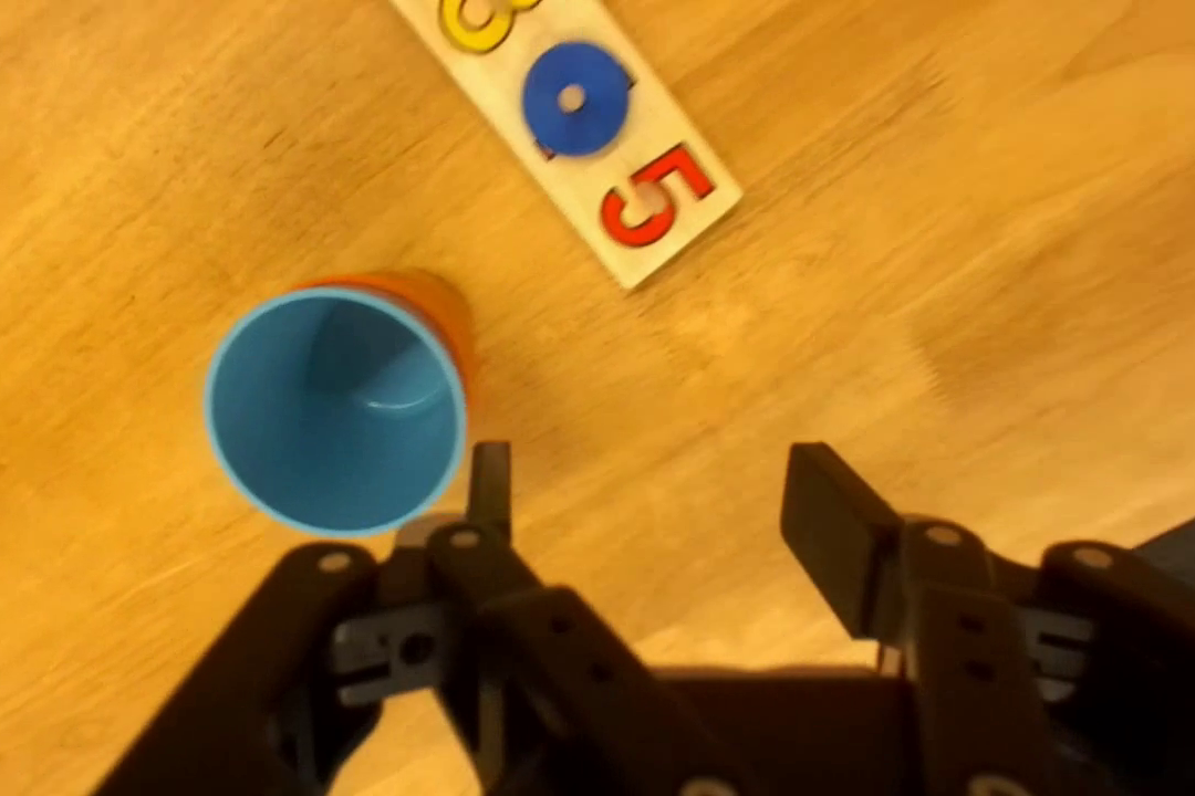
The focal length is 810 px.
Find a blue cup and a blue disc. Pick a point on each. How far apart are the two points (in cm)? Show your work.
Blue cup: pixel (332, 401), depth ~ 32.5 cm
Blue disc: pixel (579, 131), depth ~ 28.7 cm
Offset across the image ~ 13.6 cm
Depth offset = 32.5 - 28.7 = 3.8 cm
Total distance = sqrt(offset across the image**2 + depth offset**2) = sqrt(13.6**2 + 3.8**2) = 14.1 cm
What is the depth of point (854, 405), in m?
0.327
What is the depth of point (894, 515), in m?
0.133
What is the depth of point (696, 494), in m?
0.344
